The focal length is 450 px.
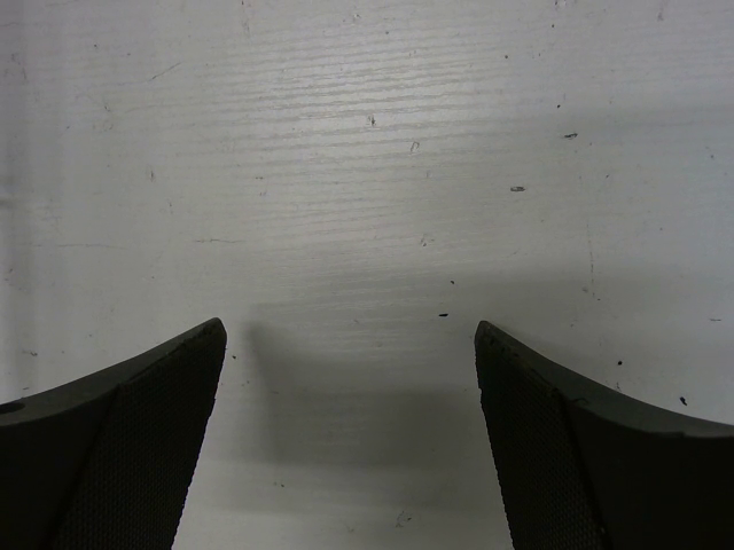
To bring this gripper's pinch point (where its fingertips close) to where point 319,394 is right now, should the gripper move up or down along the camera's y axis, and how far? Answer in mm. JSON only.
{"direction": "down", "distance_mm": 25}

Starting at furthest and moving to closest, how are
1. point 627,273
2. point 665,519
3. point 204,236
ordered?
point 204,236 → point 627,273 → point 665,519

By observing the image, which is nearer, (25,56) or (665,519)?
(665,519)

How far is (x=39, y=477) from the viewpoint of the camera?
0.066 meters

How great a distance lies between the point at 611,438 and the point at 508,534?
0.118 m

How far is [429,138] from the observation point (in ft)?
0.474

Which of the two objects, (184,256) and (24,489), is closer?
(24,489)

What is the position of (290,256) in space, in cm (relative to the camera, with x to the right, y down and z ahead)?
(-2.7, -0.9, 15.8)

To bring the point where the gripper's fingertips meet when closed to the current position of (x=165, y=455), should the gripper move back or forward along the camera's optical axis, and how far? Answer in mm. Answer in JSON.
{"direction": "back", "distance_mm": 43}

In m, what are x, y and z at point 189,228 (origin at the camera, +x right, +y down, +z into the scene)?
(-0.064, -0.019, 0.162)

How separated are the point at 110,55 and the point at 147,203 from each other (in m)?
0.053

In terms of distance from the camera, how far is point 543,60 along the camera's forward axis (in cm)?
13.6

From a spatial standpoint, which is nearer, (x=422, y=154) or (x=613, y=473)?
(x=613, y=473)

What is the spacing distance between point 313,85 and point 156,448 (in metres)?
0.117

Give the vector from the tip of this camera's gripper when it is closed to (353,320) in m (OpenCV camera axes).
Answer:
(0.002, -0.003, 0.008)

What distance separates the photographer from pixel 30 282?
176 millimetres

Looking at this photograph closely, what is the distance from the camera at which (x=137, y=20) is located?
0.504ft

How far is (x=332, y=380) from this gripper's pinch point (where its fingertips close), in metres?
0.024

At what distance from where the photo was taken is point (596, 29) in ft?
0.434

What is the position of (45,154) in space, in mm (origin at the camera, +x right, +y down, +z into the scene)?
(-121, -48, 167)

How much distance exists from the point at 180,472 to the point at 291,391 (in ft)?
0.182

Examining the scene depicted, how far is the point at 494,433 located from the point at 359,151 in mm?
97

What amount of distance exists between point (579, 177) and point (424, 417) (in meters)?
0.095

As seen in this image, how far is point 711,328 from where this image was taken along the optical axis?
0.140 meters

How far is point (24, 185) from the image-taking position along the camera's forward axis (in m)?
0.170

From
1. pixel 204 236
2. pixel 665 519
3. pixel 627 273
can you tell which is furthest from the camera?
pixel 204 236

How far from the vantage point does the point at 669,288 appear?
5.51 inches
